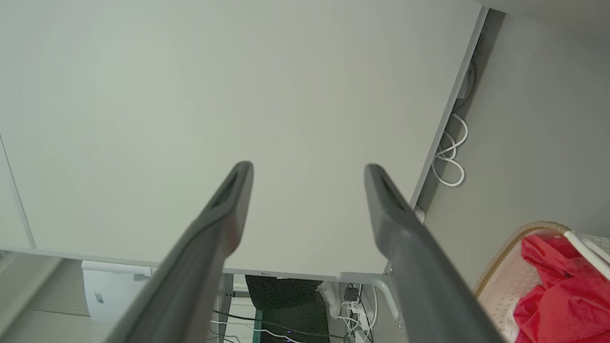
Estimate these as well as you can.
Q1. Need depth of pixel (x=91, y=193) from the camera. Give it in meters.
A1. 0.818 m

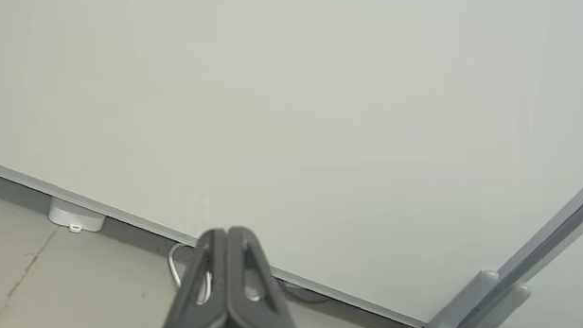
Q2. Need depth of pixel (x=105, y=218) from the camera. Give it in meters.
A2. 0.836 m

